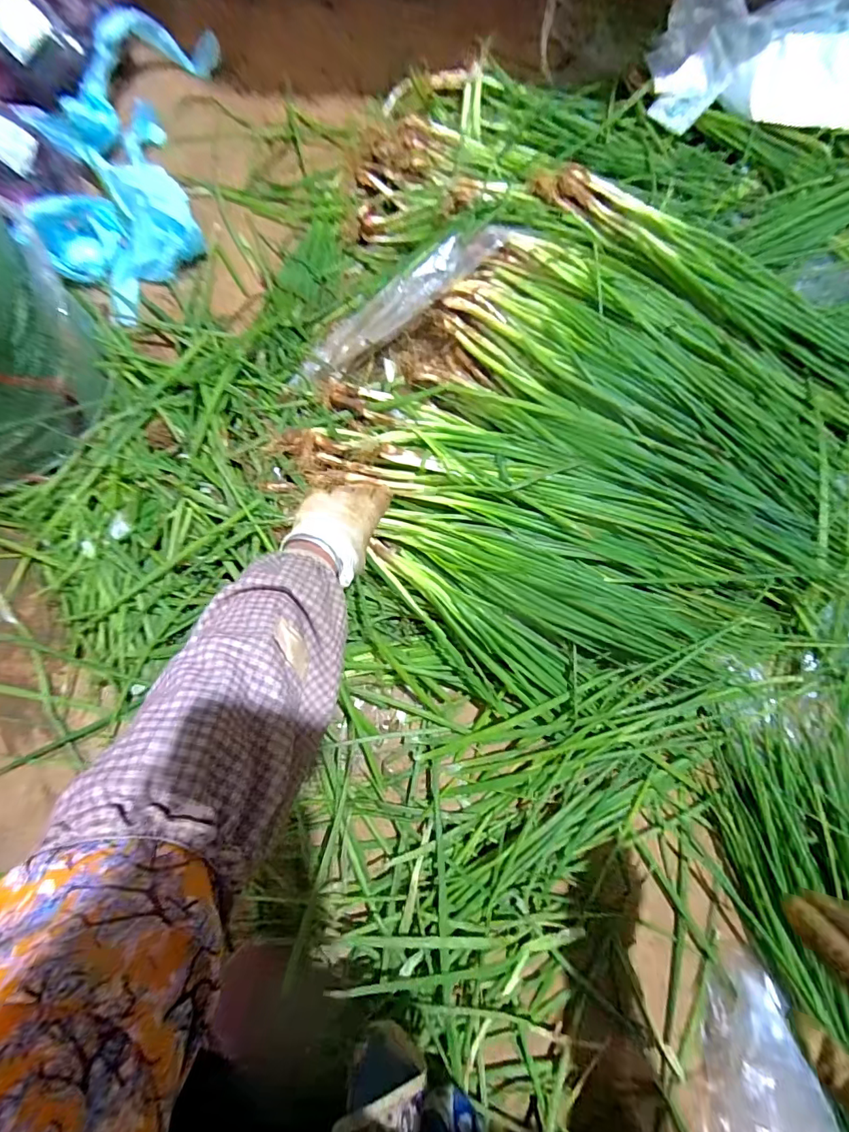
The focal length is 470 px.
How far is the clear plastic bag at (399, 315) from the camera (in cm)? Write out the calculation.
Opposite edges: (292, 384), (506, 226)
Actual size: about 32.6 cm
Size in the image = sqrt((506 - 292)^2 + (384 - 226)^2) = 266 px
Distance = focal length * actual size / size in the image = 470 * 32.6 / 266 = 57.6 cm
